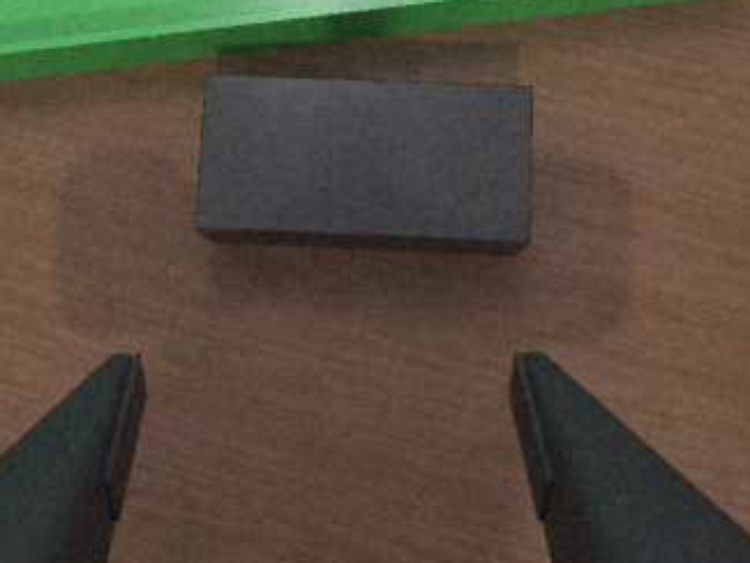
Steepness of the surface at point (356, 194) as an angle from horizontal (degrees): 0 degrees
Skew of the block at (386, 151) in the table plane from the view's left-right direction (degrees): 3 degrees
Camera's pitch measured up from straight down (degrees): 5 degrees
